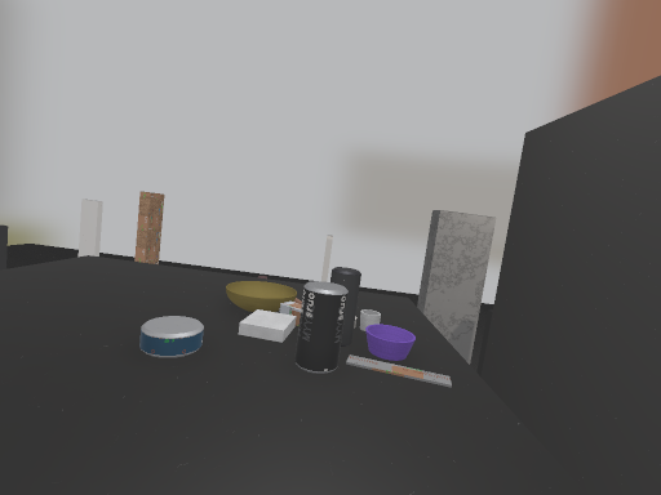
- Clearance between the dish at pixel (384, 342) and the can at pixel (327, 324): 73 millimetres
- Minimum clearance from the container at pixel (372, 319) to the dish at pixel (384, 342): 50 millimetres
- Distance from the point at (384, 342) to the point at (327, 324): 133 millimetres
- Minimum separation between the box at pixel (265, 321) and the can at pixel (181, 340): 70 millimetres
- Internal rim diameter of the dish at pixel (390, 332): 80 millimetres
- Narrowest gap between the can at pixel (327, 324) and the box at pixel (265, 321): 57 millimetres
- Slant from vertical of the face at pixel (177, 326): 90 degrees
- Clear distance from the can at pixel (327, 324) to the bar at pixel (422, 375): 16 millimetres
